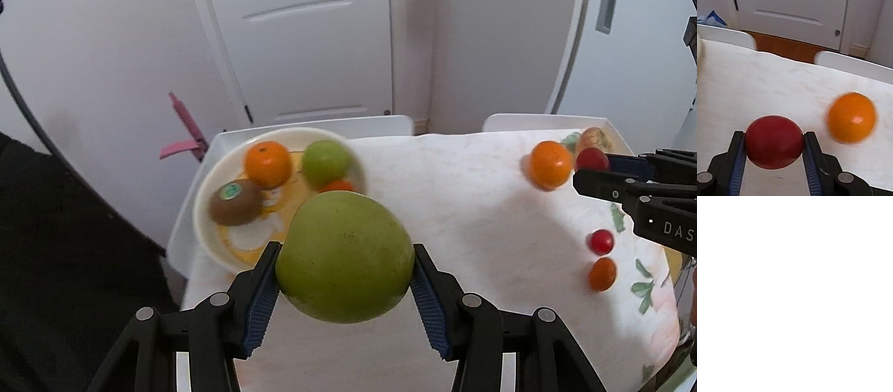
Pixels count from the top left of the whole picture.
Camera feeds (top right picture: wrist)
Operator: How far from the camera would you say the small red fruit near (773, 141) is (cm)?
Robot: Somewhere near 10.5 cm.
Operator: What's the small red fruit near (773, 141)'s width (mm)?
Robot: Around 31 mm across.
